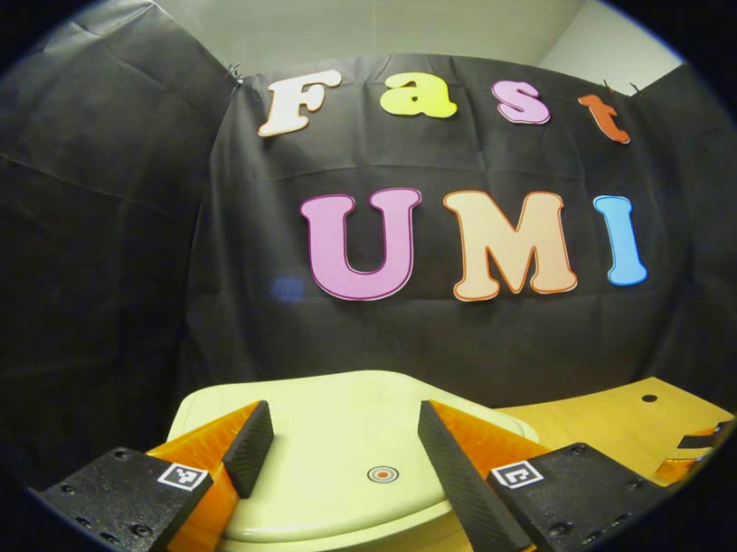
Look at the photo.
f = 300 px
(1) please estimate depth for the spot at pixel <474, 201>
Answer in a sentence.
Solution: It's roughly 25.6 inches from the lens.
(2) What's farther from the viewpoint: the spot at pixel <557, 425> or the spot at pixel <231, 491>? Answer in a sentence.
Solution: The spot at pixel <557, 425>, it's more distant.
(3) Kindly provide the distance between the spot at pixel <560, 307> and the spot at pixel <474, 201>. Tell me briefly.
Solution: Roughly 14.4 inches.
(4) Depth estimate for the spot at pixel <560, 307>, please. Tell me briefly.
Solution: Looks like 23.6 inches.
(5) Work out how far the spot at pixel <520, 175> is from the camera's viewpoint. Tell me briefly.
Solution: Close to 25.4 inches.
(6) Estimate, in the real 3D scene, the distance from the spot at pixel <420, 194> to the spot at pixel <520, 175>. Answer in a sentence.
Solution: It's about 11.4 inches.
(7) i need the depth for the spot at pixel <420, 194>
Tell me briefly.
Solution: Estimated at 26.0 inches.
(8) the depth at the spot at pixel <172, 343>? Answer in a sentence.
Solution: The camera is 24.4 inches from the spot at pixel <172, 343>.
